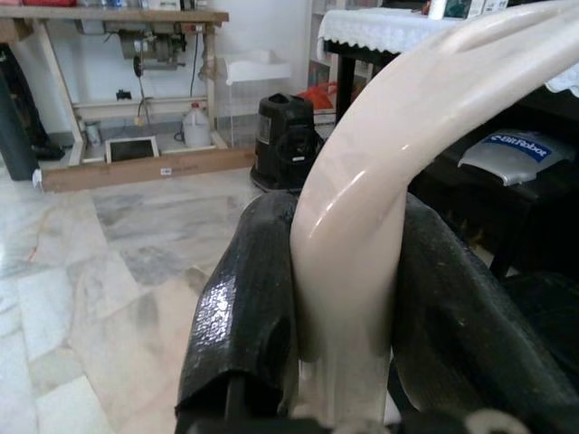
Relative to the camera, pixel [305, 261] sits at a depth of 64 millimetres.
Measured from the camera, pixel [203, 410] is 82 millimetres away.
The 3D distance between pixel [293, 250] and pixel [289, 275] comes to 5 millimetres.
